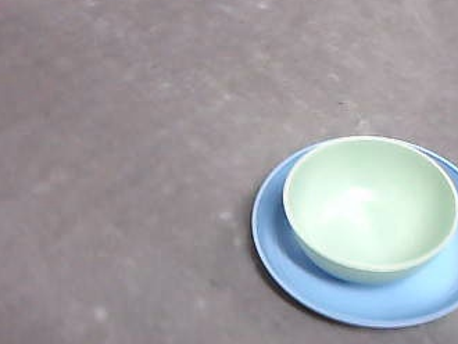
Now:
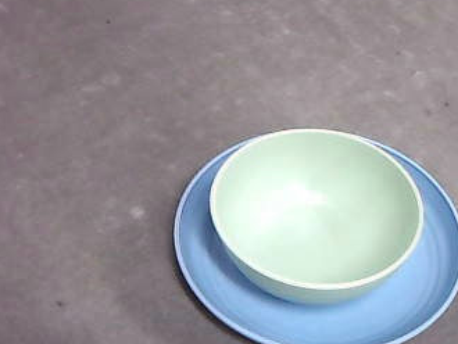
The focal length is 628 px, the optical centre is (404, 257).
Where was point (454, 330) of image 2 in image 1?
out of view
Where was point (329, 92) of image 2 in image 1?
[276, 156]
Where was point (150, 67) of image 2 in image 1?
[95, 157]
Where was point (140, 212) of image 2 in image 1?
[104, 316]
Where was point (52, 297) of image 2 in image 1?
out of view
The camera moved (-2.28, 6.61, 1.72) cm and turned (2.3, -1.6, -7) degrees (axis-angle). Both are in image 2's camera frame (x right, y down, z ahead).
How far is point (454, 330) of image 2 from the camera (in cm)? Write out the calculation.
Same point in image 1: out of view, so can't triangulate
Estimated depth ≈ 43.8 cm
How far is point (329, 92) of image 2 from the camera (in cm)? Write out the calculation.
Same point in image 1: (276, 156)
Lens distortion: small
With the camera's turn undone = (276, 156) rotated by (-2.3, 1.6, 7) degrees = (306, 169)
Disparity in y = 169 - 92 = 77 px
Pixels from centre = 169 - 257 = -88 px
Depth = (focal length × move down - pixels from centre × move ahead) / disparity = (628 × 6.61 - (-88) × 1.72) / 77 = (4151.08 - (-151.36)) / 77 = 4302.44 / 77 = 55.9 cm
